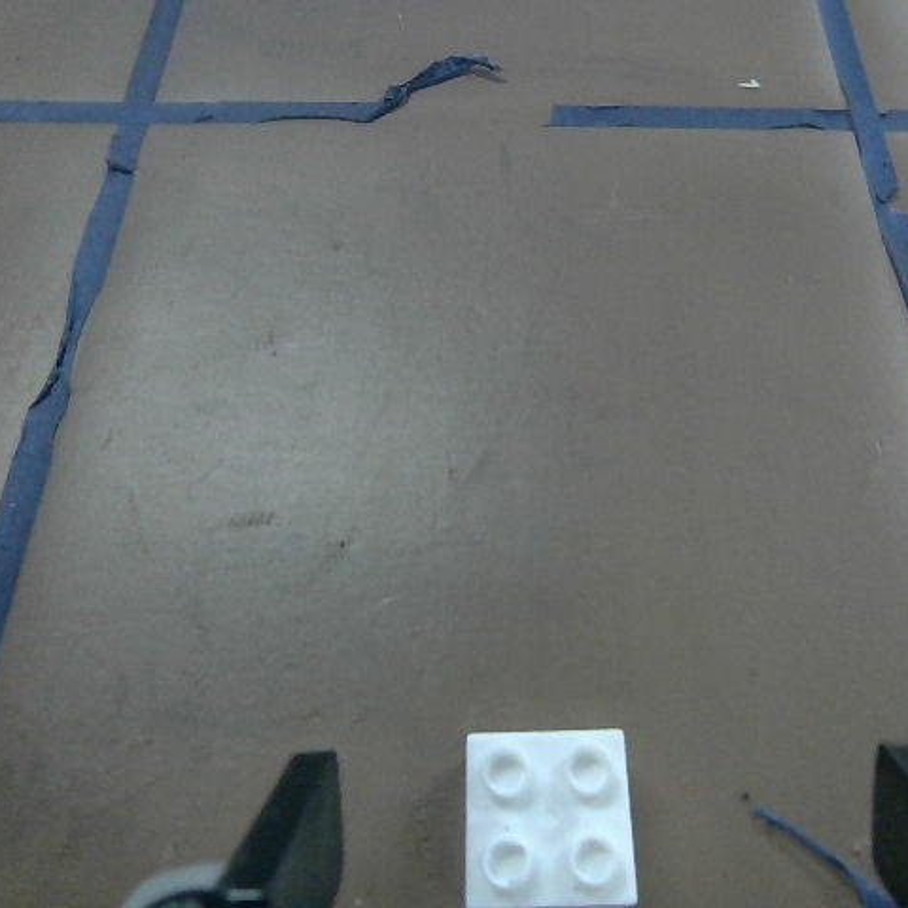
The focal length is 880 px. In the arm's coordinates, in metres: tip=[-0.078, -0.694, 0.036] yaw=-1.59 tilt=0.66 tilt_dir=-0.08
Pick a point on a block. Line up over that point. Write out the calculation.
Block: pixel (547, 793)
Spot straight below the gripper: (596, 783)
Error right in the picture: about -0.009 m
Error up in the picture: about -0.002 m
Picture right, in the arm's axes = (cos(yaw), sin(yaw)) = (cos(-1.59), sin(-1.59)) = (-0.019, -1.000)
Picture up, in the arm's axes = (-sin(yaw), cos(yaw)) = (1.000, -0.019)
Move = error right * picture right + error up * picture up = -0.009 * (-0.019, -1.000) + (-0.002) * (1.000, -0.019) = (-0.002, 0.009) m
Goal = tip + move = (-0.078, -0.694) + (-0.002, 0.009) = (-0.080, -0.685) m
Distance to move = sqrt((-0.002)^2 + 0.009^2) = 0.009 m
Lined up before moving (within 0.02 m)? 0.009 < 0.02, so yes
